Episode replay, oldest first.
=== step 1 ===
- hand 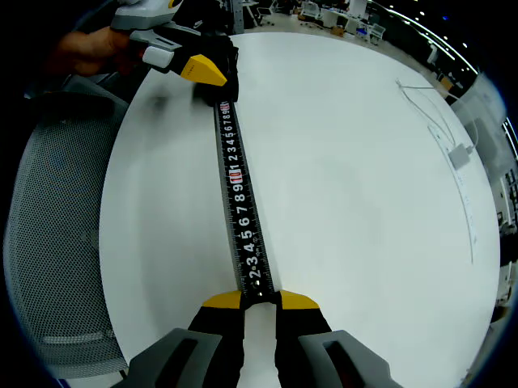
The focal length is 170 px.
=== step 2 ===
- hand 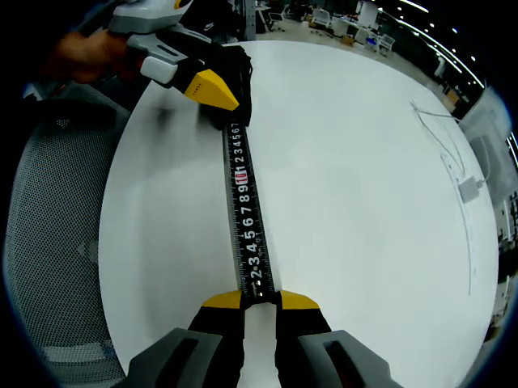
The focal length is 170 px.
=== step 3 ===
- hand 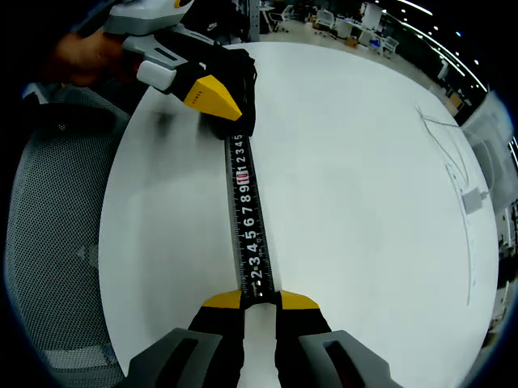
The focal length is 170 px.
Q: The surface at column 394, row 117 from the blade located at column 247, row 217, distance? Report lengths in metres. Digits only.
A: 0.272
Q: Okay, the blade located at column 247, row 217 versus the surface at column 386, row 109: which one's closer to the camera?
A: blade located at column 247, row 217
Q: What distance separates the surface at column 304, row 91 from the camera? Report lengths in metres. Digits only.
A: 0.190
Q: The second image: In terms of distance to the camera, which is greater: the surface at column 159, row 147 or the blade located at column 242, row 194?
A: surface at column 159, row 147
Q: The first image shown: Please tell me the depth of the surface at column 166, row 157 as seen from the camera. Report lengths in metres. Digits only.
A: 0.158
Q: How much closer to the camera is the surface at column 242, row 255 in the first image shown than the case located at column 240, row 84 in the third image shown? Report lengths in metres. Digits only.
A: 0.027
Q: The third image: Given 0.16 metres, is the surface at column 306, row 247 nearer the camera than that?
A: Yes
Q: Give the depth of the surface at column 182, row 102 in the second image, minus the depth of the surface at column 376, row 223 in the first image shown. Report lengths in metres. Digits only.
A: 0.056
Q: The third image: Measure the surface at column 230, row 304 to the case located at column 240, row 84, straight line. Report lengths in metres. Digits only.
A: 0.187
